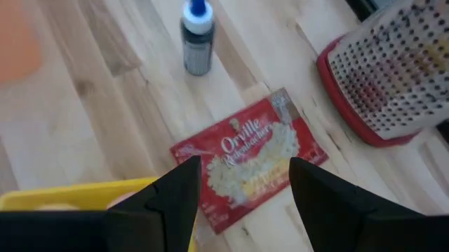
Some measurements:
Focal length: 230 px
Prompt: what move, relative to the hand itself, reaches the red popcorn packet at (247,166)
Response: Estimate: 0.6 in to the right, 3.1 in down and 5.2 in forward.

